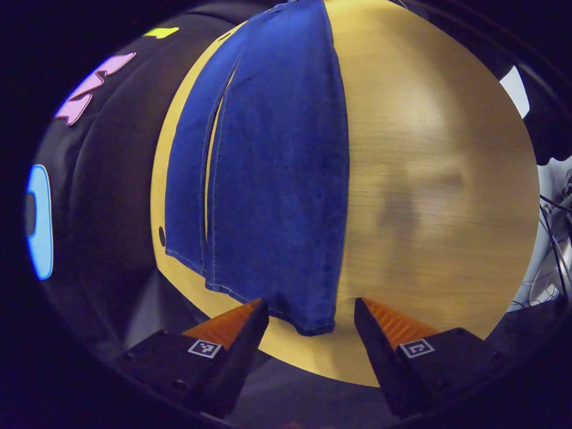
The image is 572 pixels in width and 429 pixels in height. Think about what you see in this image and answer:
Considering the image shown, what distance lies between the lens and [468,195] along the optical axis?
7.5 cm

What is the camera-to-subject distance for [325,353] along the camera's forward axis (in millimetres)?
142

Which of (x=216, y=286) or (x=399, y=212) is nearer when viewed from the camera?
(x=399, y=212)

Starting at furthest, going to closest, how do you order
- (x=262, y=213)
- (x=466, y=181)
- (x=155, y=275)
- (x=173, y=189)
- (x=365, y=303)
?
(x=155, y=275)
(x=173, y=189)
(x=262, y=213)
(x=365, y=303)
(x=466, y=181)

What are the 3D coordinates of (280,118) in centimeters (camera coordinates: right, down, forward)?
(-0.8, -9.6, 14.9)

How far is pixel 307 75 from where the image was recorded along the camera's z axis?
0.425ft

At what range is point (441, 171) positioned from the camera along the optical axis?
85 mm

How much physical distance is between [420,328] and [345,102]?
0.18m

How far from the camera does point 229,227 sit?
0.19m

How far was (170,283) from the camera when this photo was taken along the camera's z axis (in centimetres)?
41.4

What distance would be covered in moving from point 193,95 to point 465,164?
1.414 ft

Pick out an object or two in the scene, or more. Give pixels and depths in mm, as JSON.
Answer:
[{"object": "jeans", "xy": [264, 167], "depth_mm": 161}, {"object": "wooden table", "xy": [437, 179], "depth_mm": 87}]

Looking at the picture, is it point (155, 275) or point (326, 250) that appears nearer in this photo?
point (326, 250)

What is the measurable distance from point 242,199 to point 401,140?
0.483 feet

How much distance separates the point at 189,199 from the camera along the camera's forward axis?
25.5cm

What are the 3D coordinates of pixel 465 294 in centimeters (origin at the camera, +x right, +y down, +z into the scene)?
(11.7, 6.1, 7.3)

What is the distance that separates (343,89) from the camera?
0.388ft

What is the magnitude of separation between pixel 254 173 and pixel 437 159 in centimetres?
14.8
